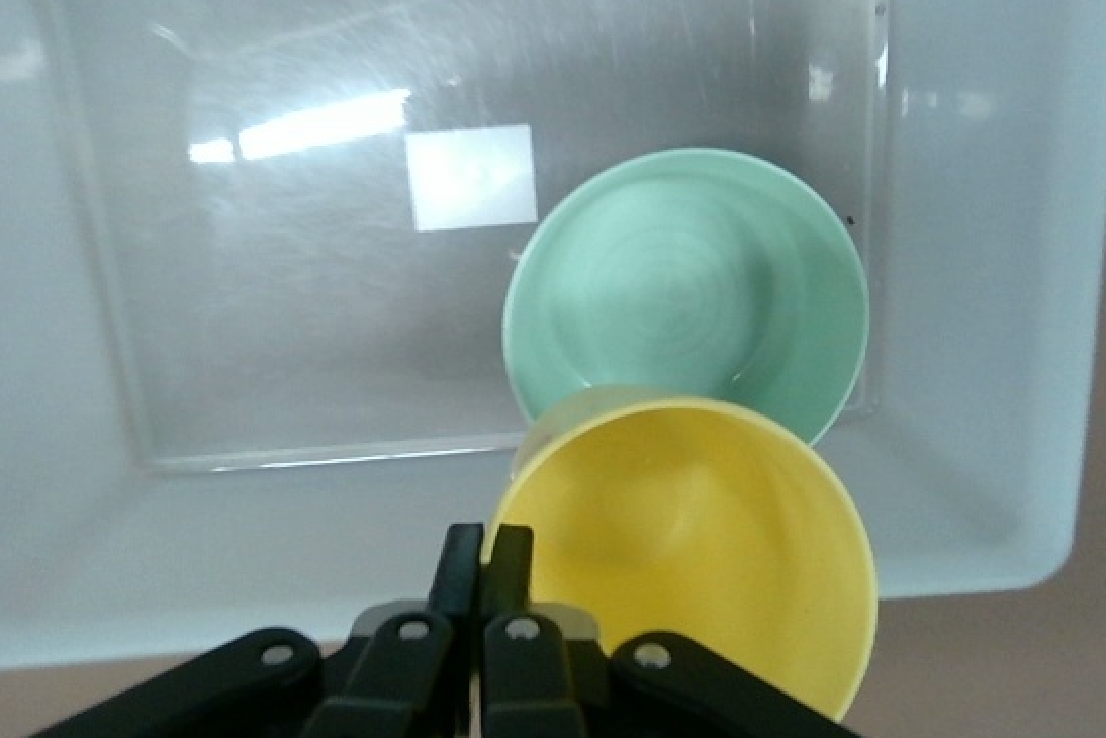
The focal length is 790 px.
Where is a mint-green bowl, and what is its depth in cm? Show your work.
Location: (694, 271)
Endpoints: (515, 274), (866, 304)
Size in pixels = √((866 - 515)² + (304 - 274)²) = 352 px
True size ≈ 12.1 cm
Distance from the camera = focal length · true size / size in pixels = 790 · 12.1 / 352 = 27.2 cm
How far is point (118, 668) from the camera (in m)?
0.335
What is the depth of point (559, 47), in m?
0.278
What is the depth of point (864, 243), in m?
0.299
